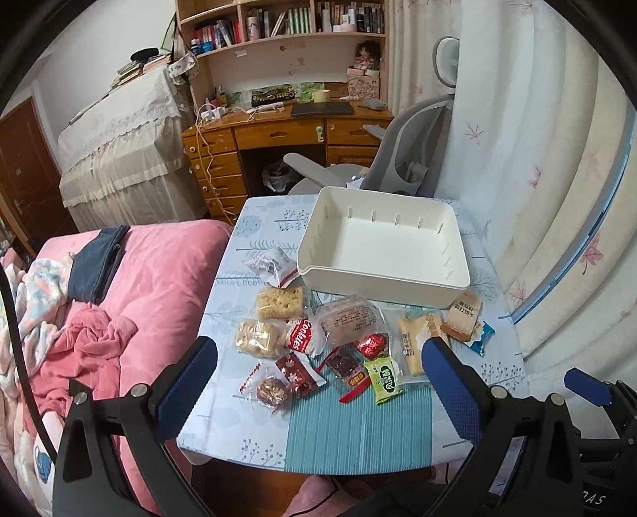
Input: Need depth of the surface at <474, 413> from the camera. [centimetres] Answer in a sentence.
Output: The surface at <474, 413> appears at a camera distance of 6.0 cm.
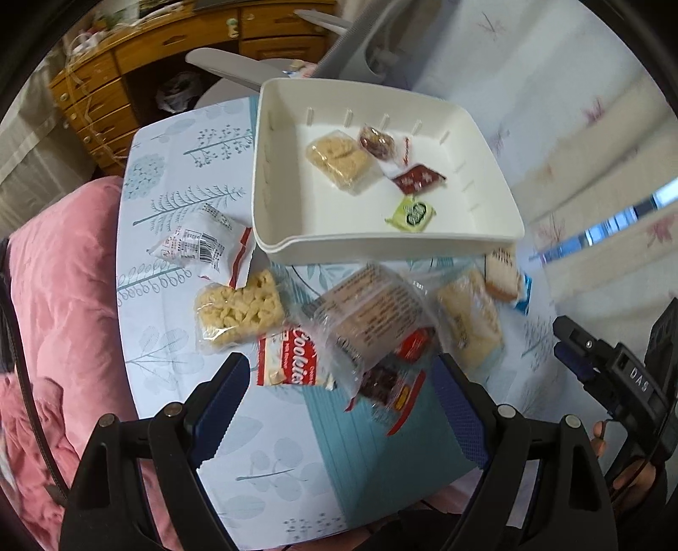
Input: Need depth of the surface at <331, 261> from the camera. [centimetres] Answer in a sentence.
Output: The surface at <331, 261> appears at a camera distance of 28.6 cm.
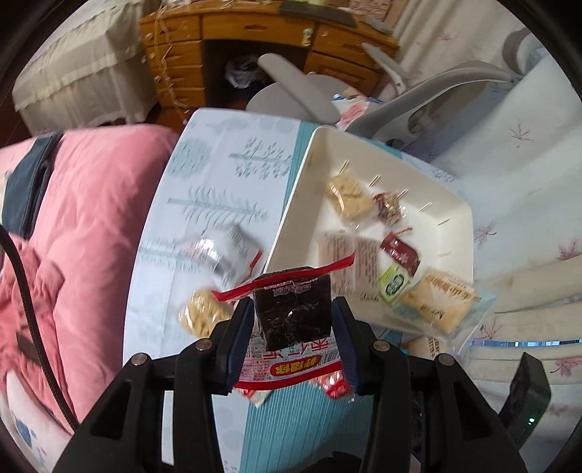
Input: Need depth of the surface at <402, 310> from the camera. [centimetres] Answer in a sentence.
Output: The surface at <402, 310> appears at a camera distance of 30.3 cm.
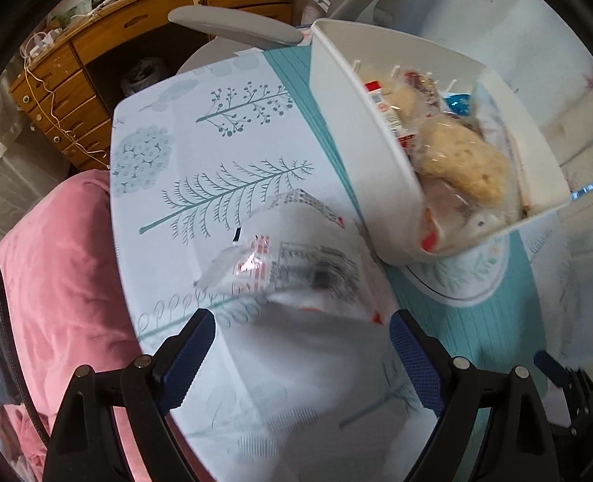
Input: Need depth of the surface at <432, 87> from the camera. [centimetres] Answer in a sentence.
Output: The surface at <432, 87> appears at a camera distance of 23.4 cm.
